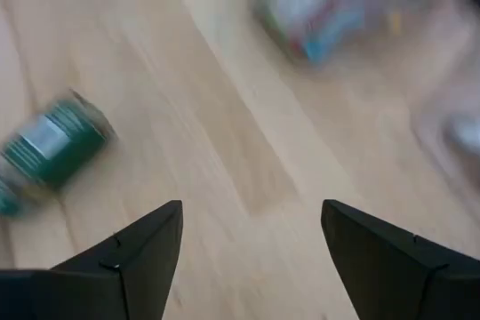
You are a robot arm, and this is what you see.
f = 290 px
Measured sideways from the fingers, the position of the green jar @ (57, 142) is 14.1 centimeters left.
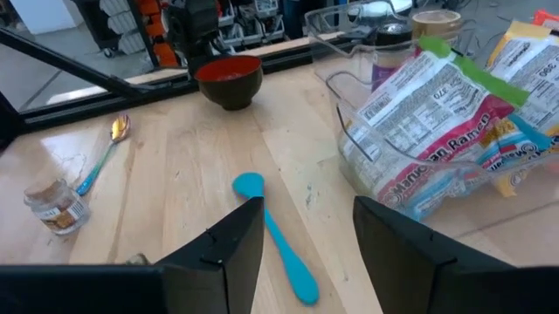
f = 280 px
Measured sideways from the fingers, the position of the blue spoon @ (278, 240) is 1.3 centimeters left.
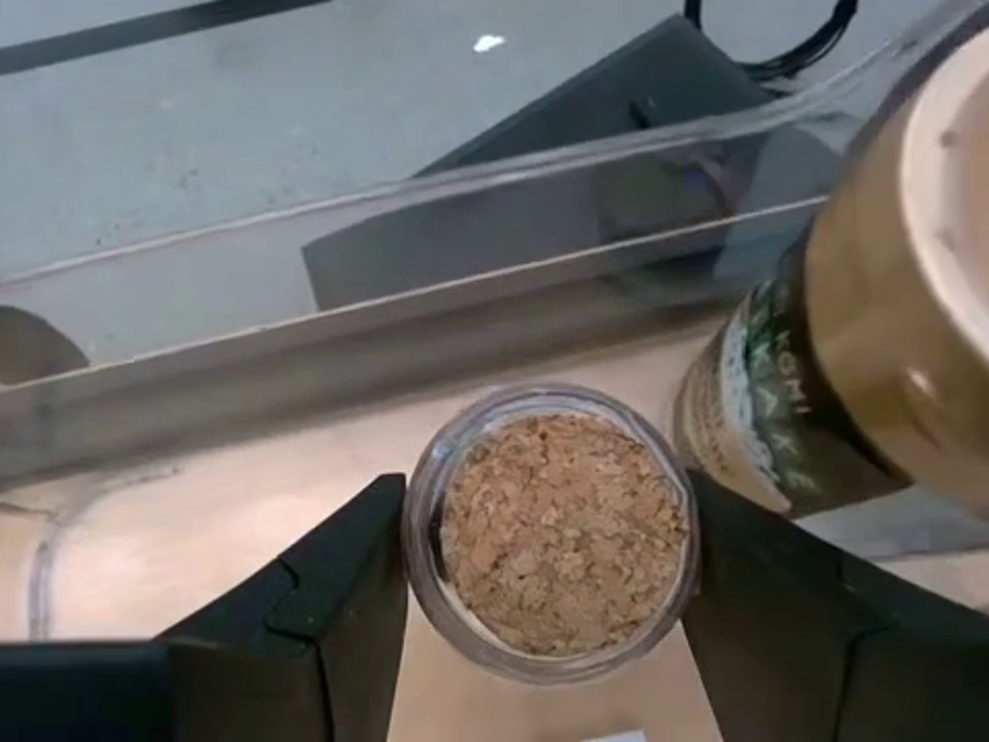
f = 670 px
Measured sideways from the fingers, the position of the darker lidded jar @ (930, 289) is 3.7 centimeters right.
